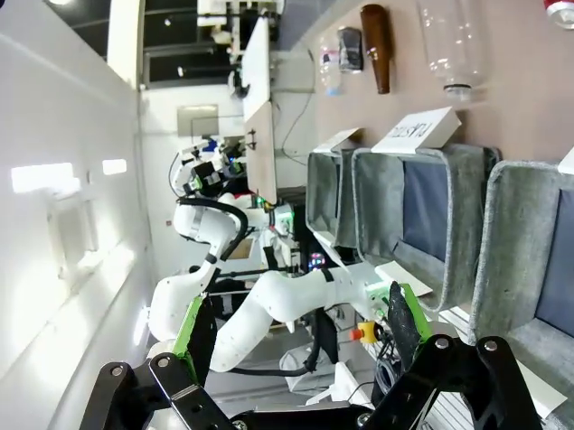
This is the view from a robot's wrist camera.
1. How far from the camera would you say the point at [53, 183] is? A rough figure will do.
2.5 m
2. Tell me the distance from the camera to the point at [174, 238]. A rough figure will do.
5.3 m
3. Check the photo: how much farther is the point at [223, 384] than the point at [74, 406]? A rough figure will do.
1.6 m
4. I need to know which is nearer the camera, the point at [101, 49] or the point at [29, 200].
the point at [29, 200]
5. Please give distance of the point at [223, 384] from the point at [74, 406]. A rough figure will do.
1.9 m
